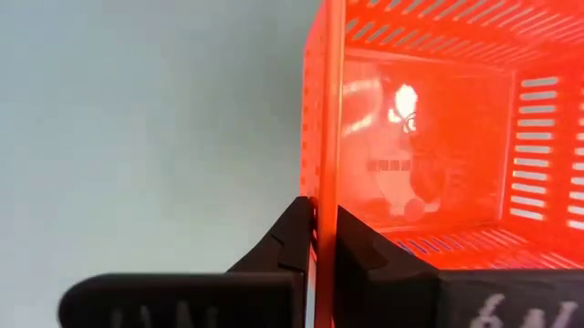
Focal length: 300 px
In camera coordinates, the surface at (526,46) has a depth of 164 mm.
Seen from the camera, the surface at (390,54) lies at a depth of 169 mm.
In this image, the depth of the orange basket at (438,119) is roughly 181 mm.
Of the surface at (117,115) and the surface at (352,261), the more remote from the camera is the surface at (117,115).
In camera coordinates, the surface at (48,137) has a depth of 185 mm.
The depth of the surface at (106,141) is 189 mm.
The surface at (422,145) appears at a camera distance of 180 mm.
